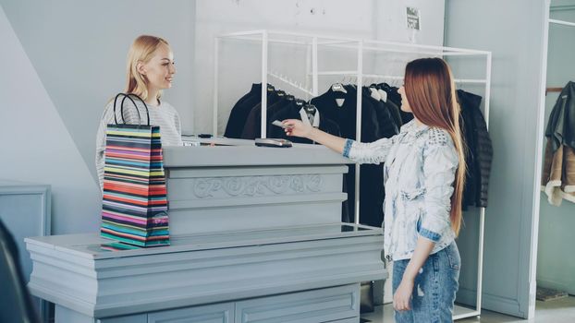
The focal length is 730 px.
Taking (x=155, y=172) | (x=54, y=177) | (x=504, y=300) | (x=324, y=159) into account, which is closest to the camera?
(x=155, y=172)

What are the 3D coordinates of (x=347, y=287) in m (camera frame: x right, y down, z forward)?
(0.20, 0.42, 2.41)

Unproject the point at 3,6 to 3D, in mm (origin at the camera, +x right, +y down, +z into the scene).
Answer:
(-1201, -654, 3076)

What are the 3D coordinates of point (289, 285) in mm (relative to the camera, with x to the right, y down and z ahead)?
(7, 371, 2176)

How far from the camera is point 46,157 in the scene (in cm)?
322

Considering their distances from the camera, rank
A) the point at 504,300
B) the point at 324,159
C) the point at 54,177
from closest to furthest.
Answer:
the point at 324,159 → the point at 54,177 → the point at 504,300

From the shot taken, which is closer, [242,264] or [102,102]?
[242,264]

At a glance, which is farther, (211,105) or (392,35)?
(392,35)

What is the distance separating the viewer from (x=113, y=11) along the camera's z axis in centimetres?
344

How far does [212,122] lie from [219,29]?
0.56 metres

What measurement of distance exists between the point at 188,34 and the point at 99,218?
1.06m

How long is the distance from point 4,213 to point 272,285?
4.35 ft

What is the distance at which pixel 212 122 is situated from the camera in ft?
14.3

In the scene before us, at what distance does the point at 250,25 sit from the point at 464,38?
1799 mm

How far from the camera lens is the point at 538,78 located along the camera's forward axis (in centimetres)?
493

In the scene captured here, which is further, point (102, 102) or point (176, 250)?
point (102, 102)

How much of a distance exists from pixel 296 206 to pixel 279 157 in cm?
19

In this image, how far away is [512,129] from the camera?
507cm

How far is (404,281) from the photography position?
2.26 metres

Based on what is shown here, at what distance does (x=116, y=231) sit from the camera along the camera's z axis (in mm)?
1995

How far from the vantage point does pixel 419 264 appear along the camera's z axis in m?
2.24

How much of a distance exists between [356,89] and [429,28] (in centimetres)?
130

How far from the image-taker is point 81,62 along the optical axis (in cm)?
332
